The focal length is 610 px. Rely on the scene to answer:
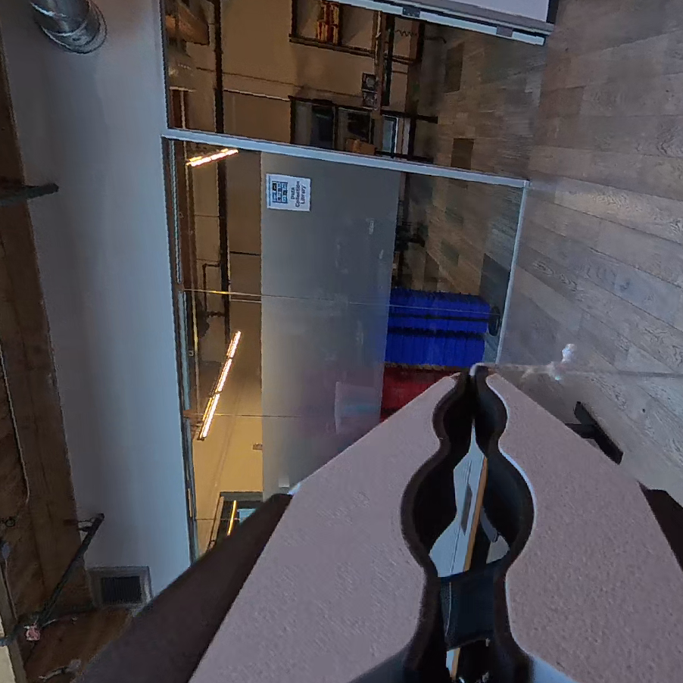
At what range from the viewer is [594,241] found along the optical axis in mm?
3264

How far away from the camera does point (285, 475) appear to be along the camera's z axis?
16.663 feet

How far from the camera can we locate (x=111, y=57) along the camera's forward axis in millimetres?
4197

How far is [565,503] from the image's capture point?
0.085m

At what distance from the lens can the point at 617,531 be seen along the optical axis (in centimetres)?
7.8
